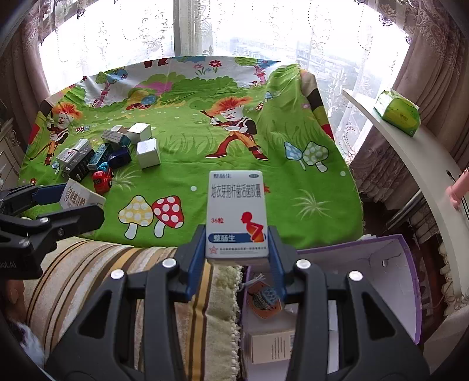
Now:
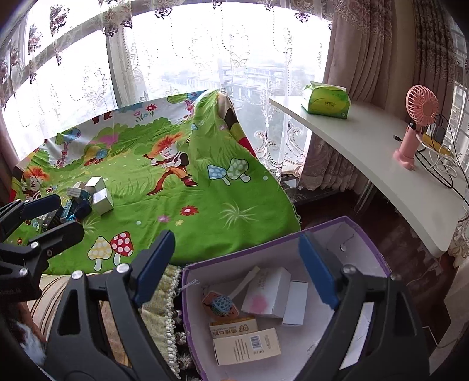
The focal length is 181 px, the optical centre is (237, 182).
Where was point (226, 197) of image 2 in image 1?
[303, 183]
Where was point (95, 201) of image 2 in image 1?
[140, 152]
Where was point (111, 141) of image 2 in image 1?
[163, 89]
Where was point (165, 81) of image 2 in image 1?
[235, 41]
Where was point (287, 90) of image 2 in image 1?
[357, 86]
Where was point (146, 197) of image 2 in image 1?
[205, 159]
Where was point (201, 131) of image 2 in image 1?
[276, 102]
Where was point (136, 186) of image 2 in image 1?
[191, 143]
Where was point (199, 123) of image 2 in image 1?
[274, 93]
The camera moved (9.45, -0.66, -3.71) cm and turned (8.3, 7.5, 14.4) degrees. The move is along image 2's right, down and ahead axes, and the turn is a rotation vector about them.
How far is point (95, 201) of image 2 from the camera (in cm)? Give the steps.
Match in image 1: (140, 152)
Lens distortion: too large to triangulate
Estimated depth ≈ 30.0 cm
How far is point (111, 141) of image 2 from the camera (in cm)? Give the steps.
Match in image 1: (163, 89)
Lens distortion: too large to triangulate
Estimated depth ≈ 55.0 cm
